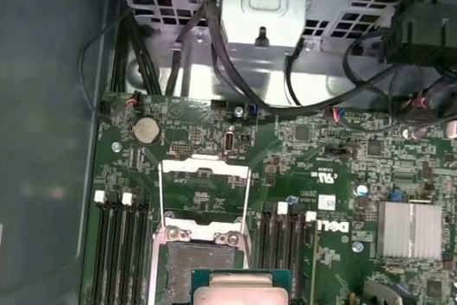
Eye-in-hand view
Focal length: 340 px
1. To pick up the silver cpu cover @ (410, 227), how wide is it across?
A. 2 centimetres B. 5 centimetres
B
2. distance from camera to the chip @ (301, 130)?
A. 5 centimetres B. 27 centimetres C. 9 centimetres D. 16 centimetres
B
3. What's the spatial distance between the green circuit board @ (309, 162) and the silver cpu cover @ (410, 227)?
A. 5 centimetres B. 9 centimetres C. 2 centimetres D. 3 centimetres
B
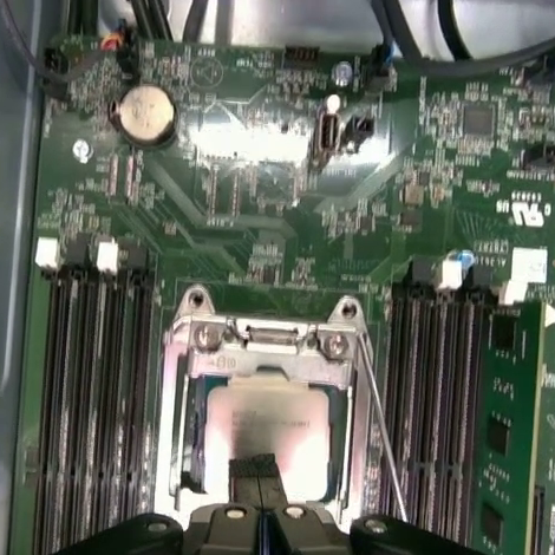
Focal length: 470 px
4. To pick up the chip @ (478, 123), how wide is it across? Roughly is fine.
1 centimetre
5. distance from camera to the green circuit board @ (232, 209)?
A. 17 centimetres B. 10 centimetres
A
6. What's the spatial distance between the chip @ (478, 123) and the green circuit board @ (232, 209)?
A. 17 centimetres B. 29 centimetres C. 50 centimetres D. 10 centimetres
D
